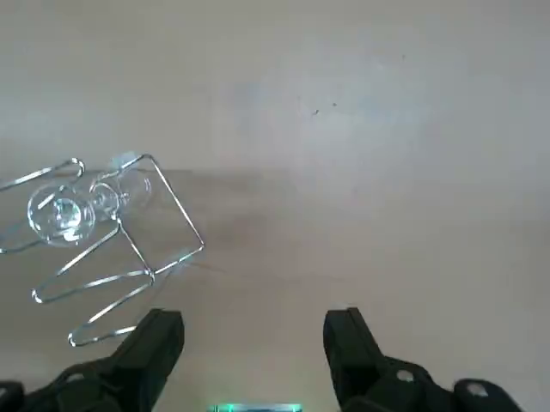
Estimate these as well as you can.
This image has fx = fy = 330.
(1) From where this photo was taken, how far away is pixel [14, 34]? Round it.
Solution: approx. 0.53 m
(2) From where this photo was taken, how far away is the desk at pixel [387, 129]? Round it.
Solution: approx. 0.58 m
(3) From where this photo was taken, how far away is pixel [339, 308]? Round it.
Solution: approx. 0.65 m
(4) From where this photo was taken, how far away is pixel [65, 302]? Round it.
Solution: approx. 0.63 m
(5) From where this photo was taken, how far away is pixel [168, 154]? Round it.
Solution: approx. 0.58 m
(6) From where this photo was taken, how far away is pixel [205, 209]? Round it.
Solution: approx. 0.60 m
